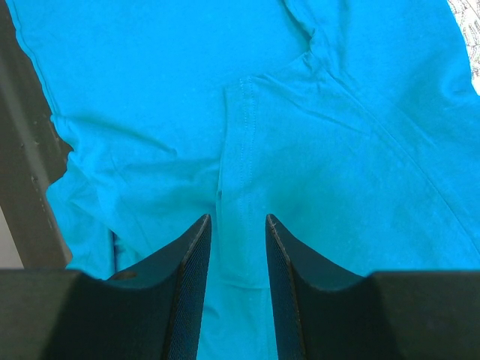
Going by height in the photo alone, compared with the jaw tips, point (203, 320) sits lower.
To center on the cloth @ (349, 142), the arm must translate right.
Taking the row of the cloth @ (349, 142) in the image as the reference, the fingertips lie below it.
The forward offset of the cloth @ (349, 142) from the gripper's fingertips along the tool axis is 7.3 centimeters.
